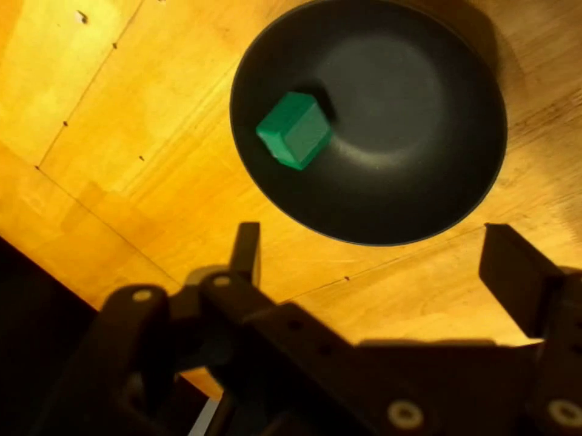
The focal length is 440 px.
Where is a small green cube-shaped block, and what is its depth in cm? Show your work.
Pixel: (296, 132)
Opposite edges: (272, 155), (319, 105)
Size in the image = √((319 − 272)² + (155 − 105)²) = 69 px
Actual size ≈ 4.9 cm
Distance from the camera = focal length × actual size ÷ size in the image = 440 × 4.9 ÷ 69 = 31.2 cm
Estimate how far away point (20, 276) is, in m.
0.711
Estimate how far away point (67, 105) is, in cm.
44.1
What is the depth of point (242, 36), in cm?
33.0
